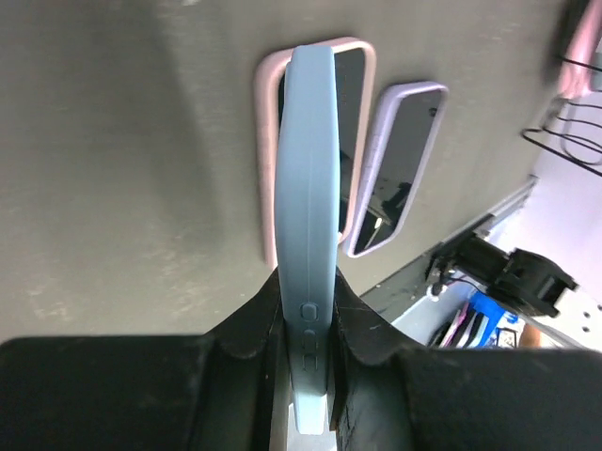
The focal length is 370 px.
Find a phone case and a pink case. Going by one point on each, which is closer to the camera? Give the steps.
Phone case: pixel (393, 96), depth ≈ 24.8 cm
Pink case: pixel (270, 70), depth ≈ 17.1 cm
Comparison: 17.1 < 24.8
Closer to the camera: pink case
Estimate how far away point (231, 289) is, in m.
0.251
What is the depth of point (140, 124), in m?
0.152
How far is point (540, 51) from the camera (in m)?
0.421
